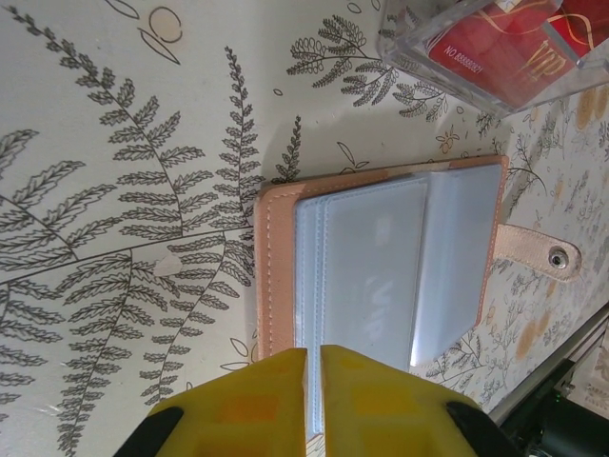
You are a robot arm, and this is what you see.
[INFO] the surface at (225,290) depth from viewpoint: 11 centimeters
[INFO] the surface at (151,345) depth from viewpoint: 10 centimeters
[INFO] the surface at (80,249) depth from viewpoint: 8 centimeters
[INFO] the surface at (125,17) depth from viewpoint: 8 centimeters
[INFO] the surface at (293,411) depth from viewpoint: 6 centimeters
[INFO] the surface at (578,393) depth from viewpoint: 57 centimeters
